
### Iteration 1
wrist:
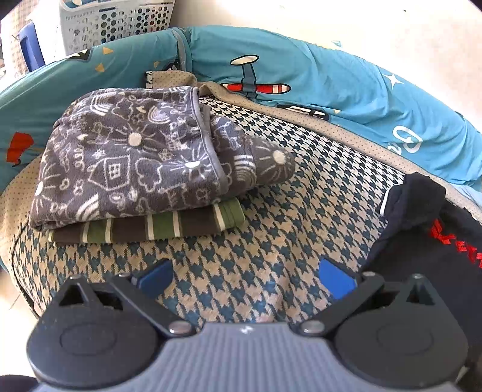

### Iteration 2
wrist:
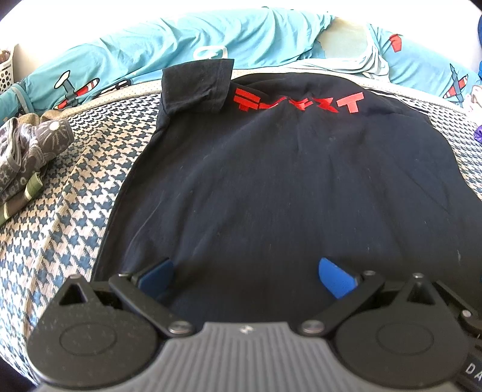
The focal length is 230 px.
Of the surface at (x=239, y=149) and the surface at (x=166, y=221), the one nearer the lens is the surface at (x=166, y=221).
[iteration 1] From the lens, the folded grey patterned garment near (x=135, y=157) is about 20 cm away.
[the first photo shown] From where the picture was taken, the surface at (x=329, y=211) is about 29 cm away.
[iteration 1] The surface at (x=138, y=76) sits 37 cm from the camera.
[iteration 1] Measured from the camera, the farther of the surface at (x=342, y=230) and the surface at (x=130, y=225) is the surface at (x=342, y=230).
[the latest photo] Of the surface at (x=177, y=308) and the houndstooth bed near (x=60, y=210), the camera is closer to the surface at (x=177, y=308).
